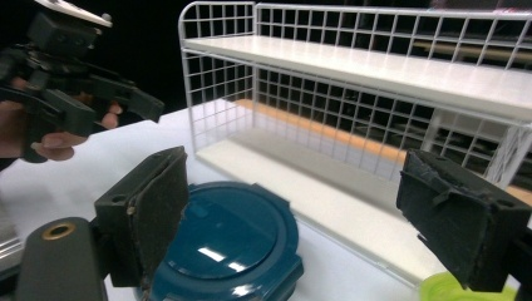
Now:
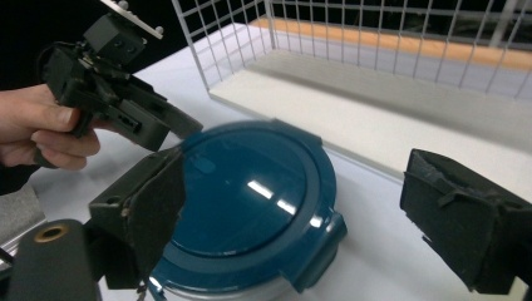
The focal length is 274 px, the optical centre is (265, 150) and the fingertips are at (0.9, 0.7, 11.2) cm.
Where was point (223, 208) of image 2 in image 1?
[212, 244]
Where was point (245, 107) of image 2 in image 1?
[227, 170]
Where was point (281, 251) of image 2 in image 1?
[256, 279]
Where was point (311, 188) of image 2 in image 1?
[280, 238]
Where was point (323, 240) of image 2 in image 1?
[286, 274]
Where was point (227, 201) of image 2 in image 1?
[215, 239]
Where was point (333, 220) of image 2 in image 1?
[294, 260]
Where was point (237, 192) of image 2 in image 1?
[223, 233]
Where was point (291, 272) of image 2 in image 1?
[263, 293]
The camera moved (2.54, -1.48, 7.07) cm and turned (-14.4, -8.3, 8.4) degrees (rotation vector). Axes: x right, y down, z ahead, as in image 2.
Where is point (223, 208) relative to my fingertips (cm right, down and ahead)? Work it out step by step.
Same point in image 1: (212, 244)
Lens distortion: small
Corrected for the turn = (212, 244) rotated by (14.4, 8.3, -8.4) degrees = (263, 174)
Shift in x = 263 - 223 = 40 px
Pixels from centre = 263 - 265 = -2 px
Depth = (focal length × move right - pixels from centre × move ahead) / shift = (274 × 2.54 - (-2) × 7.07) / 40 = (695.96 - (-14.14)) / 40 = 710.1 / 40 = 17.8 cm
Right of the camera = (x - centre x) × depth / focal length = (223 - 265) × 17.8 / 274 = -2.7 cm
Down from the camera = (y - centre y) × depth / focal length = (208 - 150) × 17.8 / 274 = 3.8 cm
From the fingertips = (right, down, depth) - fingertips = (-2.7, 3.8, 17.8) - (0.9, 0.7, 11.2) = (-3.6, 3.1, 6.6) cm
Between the fingers? no
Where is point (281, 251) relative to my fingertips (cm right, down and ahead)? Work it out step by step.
Same point in image 1: (256, 279)
Lens distortion: small
Corrected for the turn = (256, 279) rotated by (14.4, 8.3, -8.4) degrees = (308, 200)
Shift in y = 200 - 251 = -51 px
Pixels from centre = 200 - 150 = 50 px
Depth = (focal length × move down - pixels from centre × move ahead) / shift = (274 × (-1.48) - 50 × 7.07) / (-51) = (-405.52 - 353.5) / (-51) = -759.02 / (-51) = 14.9 cm
Right of the camera = (x - centre x) × depth / focal length = (281 - 265) × 14.9 / 274 = 0.9 cm
Down from the camera = (y - centre y) × depth / focal length = (251 - 150) × 14.9 / 274 = 5.5 cm
From the fingertips = (right, down, depth) - fingertips = (0.9, 5.5, 14.9) - (0.9, 0.7, 11.2) = (0.0, 4.8, 3.7) cm
Between the fingers? no
